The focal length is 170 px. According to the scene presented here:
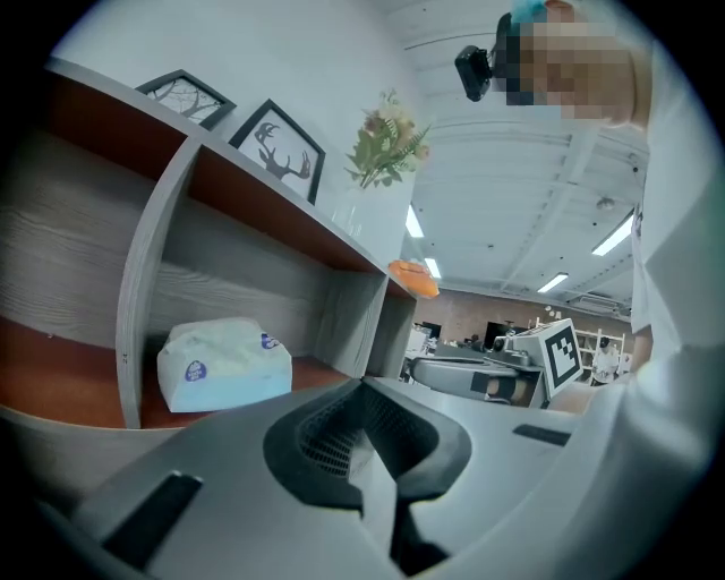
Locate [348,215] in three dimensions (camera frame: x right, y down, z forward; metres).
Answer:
(-0.025, -0.125, 0.271)

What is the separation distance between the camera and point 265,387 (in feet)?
0.50

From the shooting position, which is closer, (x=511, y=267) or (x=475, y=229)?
(x=475, y=229)

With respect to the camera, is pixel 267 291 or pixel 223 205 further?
pixel 267 291

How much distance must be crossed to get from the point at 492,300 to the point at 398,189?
16.353 feet

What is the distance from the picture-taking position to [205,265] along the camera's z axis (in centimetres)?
17.6

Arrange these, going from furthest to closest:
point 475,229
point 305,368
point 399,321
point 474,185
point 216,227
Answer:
point 475,229 → point 474,185 → point 399,321 → point 305,368 → point 216,227

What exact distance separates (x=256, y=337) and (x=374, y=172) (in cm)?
32.9

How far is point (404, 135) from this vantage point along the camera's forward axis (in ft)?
0.77

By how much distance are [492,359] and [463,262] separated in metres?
4.03

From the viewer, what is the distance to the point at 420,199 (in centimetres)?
221.6

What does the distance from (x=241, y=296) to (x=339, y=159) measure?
355 mm

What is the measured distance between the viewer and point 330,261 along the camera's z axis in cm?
31.5

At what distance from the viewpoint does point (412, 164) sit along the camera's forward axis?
28.6cm

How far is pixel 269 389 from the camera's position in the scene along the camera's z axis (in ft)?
0.51

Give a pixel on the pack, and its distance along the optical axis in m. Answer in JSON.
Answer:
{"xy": [223, 364], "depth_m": 0.125}

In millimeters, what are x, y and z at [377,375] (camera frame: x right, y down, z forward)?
(49, 283, 534)

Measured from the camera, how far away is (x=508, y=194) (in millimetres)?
1535
